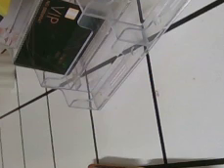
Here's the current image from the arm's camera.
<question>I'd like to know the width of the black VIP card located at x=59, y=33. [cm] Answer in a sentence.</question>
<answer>The real-world width of the black VIP card located at x=59, y=33 is close to 4.7 cm.</answer>
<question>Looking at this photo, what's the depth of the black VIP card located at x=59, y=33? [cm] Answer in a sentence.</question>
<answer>From the viewpoint of this photo, the black VIP card located at x=59, y=33 is 32.4 cm away.</answer>
